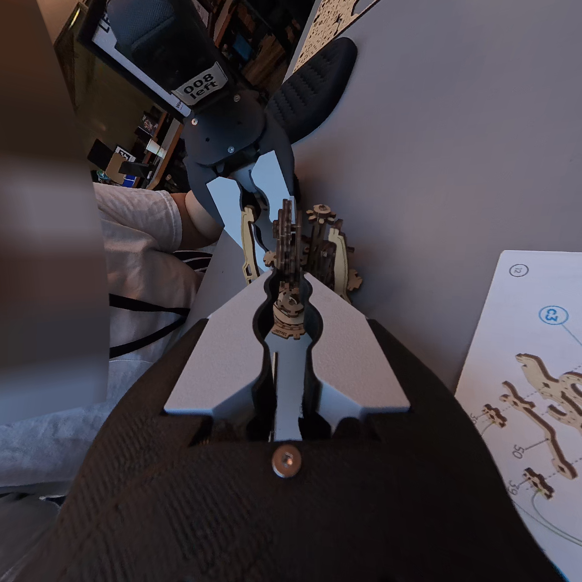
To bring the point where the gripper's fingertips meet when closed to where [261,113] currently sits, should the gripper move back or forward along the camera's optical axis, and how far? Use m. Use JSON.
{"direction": "forward", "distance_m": 0.043}

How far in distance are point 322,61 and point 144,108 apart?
550.4cm

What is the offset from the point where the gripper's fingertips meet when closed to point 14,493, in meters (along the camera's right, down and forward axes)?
(-0.273, 0.214, 0.089)

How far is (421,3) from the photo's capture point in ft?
0.769

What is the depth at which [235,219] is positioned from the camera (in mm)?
203

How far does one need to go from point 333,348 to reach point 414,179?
5.94 inches

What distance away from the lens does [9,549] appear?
0.205m

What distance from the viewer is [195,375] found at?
0.238 ft

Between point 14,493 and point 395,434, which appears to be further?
point 14,493

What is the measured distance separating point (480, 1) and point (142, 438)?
334mm

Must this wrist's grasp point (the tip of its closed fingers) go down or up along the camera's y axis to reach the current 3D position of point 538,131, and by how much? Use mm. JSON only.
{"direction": "up", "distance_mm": 70}

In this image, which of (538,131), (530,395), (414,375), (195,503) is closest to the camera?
(195,503)

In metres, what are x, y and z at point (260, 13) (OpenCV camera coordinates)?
(-0.235, -2.169, 1.906)

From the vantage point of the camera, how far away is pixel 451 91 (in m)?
0.175

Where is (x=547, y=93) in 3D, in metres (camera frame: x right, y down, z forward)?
(0.137, -0.105, 0.130)

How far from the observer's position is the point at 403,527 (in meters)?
0.042

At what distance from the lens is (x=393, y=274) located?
0.158 metres

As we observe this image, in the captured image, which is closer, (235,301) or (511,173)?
(235,301)

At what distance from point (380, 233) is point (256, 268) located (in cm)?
9.3

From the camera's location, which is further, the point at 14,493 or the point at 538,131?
the point at 14,493

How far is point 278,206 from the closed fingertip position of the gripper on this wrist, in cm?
7.0

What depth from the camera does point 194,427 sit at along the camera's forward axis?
60mm

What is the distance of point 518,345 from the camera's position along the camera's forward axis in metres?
0.104

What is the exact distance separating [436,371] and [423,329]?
2.2 cm

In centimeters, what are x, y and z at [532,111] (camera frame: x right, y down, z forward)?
(13.1, -9.7, 13.2)

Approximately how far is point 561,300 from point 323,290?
9.6 cm

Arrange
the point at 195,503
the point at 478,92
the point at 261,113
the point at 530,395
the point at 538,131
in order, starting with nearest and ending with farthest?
1. the point at 195,503
2. the point at 530,395
3. the point at 538,131
4. the point at 478,92
5. the point at 261,113
